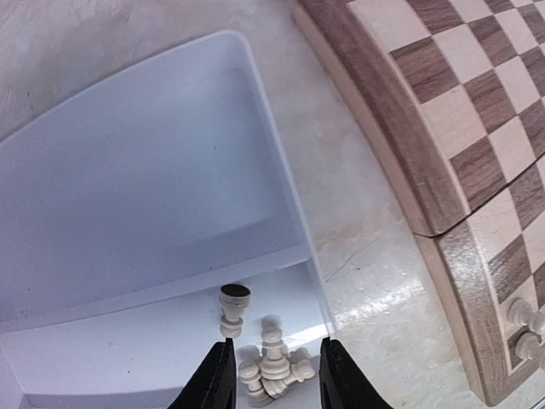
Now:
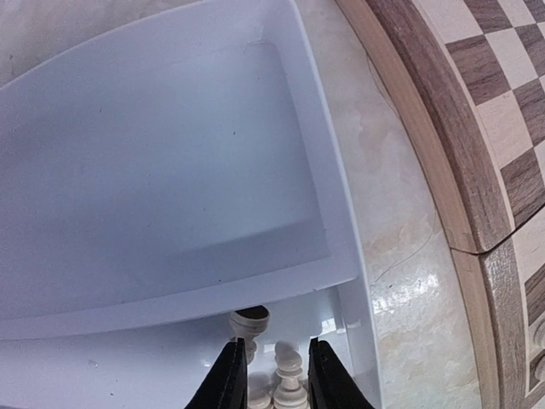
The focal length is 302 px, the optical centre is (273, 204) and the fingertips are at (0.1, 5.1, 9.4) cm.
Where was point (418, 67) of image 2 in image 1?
[362, 78]
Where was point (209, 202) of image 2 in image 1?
[196, 205]
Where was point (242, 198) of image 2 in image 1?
[223, 200]
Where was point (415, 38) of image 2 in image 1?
[358, 52]
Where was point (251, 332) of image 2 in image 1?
[237, 308]
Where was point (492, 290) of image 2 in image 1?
[451, 270]
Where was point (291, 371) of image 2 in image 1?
[273, 342]
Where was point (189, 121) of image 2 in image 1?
[178, 141]
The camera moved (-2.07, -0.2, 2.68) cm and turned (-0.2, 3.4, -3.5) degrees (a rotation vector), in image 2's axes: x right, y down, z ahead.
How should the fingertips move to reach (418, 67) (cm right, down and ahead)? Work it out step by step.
Match in image 1: (362, 78)
Lens distortion: too large to triangulate
Depth by eye ≈ 10.1 cm
Right of the camera ≈ 5.7 cm
Down from the camera ≈ -5.4 cm
From the fingertips = (right, down, depth) − fingertips = (5.7, -5.4, 10.1) − (0.1, 5.1, 9.4) = (5.6, -10.5, 0.7) cm
If I closed now, would that point be between the fingertips? no
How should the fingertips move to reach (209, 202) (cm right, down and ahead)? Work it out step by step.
Match in image 1: (196, 205)
Lens distortion: small
Corrected for the turn = (196, 205) rotated by (0.2, -3.4, 3.5) degrees = (177, 199)
Disparity in x = 177 − 209 = -32 px
Pixels from centre = 177 − 273 = -96 px
Depth = (focal length × move right − pixels from centre × move ahead) / disparity = (302 × (-2.07) − (-96) × 2.68) / (-32) = (-625.14 − (-257.28)) / (-32) = -367.86 / (-32) = 11.5 cm
Right of the camera = (x − centre x) × depth / focal length = (209 − 273) × 11.5 / 302 = -2.4 cm
Down from the camera = (y − centre y) × depth / focal length = (202 − 204) × 11.5 / 302 = -0.1 cm
From the fingertips = (right, down, depth) − fingertips = (-2.4, -0.1, 11.5) − (0.1, 5.1, 9.4) = (-2.5, -5.2, 2.1) cm
If I closed now, would that point be between the fingertips? no
